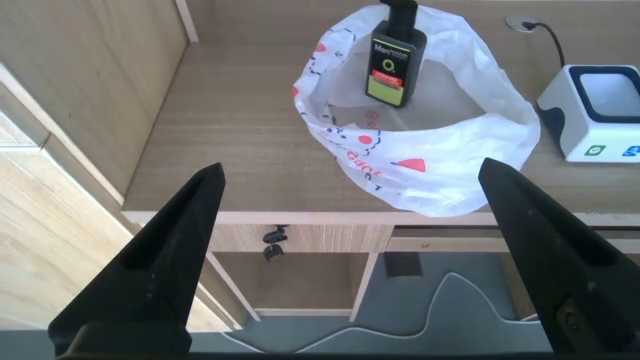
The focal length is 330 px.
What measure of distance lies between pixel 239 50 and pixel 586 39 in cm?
59.3

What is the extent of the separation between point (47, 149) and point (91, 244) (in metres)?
0.200

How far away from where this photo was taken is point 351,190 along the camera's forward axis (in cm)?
39.2

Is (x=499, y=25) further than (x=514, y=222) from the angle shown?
Yes

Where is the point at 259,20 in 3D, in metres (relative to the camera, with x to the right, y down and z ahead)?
(-0.116, -0.305, 0.597)

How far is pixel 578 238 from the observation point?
8.6 centimetres

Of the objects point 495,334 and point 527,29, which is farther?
point 495,334

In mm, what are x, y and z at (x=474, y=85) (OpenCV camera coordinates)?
(206, -141, 453)

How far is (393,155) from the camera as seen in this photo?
29.3cm

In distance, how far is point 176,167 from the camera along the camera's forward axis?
40.7 centimetres

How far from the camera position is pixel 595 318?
0.074 meters

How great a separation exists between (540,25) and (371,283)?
0.782 metres

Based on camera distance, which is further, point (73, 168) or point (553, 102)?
point (553, 102)

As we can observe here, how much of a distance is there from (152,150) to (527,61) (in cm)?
58.3

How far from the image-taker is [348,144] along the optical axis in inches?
11.89

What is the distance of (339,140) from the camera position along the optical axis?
301 mm

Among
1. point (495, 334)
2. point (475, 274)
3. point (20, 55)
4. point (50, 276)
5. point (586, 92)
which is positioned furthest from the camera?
point (475, 274)

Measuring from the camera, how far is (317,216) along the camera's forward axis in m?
0.380

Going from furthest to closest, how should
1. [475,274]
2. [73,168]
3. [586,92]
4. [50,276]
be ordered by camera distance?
1. [475,274]
2. [50,276]
3. [586,92]
4. [73,168]

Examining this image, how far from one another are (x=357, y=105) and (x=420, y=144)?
208 mm

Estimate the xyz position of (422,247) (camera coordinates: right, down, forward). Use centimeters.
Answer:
(14.8, 8.9, 49.8)

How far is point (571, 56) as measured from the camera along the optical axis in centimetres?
54.6

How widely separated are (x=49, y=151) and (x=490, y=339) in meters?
1.101
